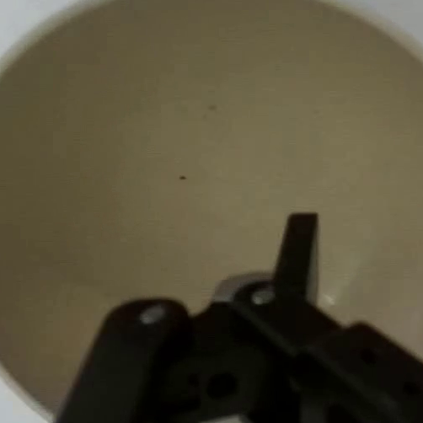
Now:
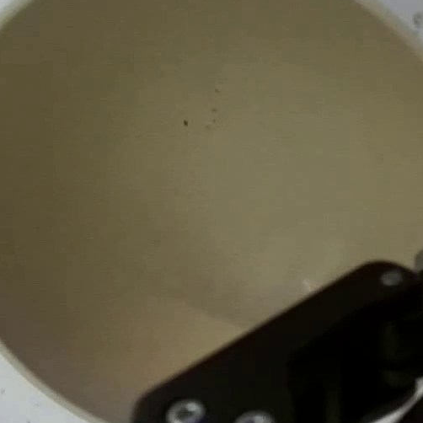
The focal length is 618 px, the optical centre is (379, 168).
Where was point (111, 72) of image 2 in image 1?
out of view
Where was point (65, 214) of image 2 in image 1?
out of view
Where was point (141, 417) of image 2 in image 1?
on the gripper
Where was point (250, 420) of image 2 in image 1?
on the gripper
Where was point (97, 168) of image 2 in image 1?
out of view
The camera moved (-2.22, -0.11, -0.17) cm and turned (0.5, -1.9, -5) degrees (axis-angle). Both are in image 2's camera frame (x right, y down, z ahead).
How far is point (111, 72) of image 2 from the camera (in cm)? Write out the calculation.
In image 1: out of view, so can't triangulate
Estimated depth ≈ 18.4 cm
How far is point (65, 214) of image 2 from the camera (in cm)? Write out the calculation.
In image 1: out of view, so can't triangulate
Estimated depth ≈ 19.3 cm
